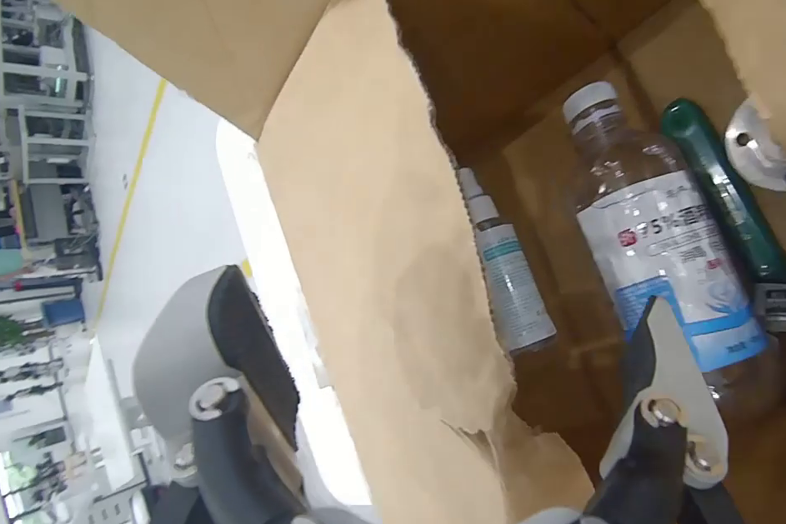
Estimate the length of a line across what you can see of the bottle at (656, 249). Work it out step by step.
True size ≈ 18.7 cm
Edge pixels: (582, 88), (736, 420)
Size in pixels = √((736 - 582)² + (420 - 88)²) = 366 px
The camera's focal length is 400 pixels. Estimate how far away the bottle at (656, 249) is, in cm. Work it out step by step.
Depth = focal length × true size / size in pixels = 400 × 18.7 / 366 = 20.4 cm
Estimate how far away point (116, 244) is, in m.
3.714
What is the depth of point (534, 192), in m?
0.283
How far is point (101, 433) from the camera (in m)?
1.875
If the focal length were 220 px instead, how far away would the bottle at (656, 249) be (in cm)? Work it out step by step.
Depth = focal length × true size / size in pixels = 220 × 18.7 / 366 = 11.2 cm
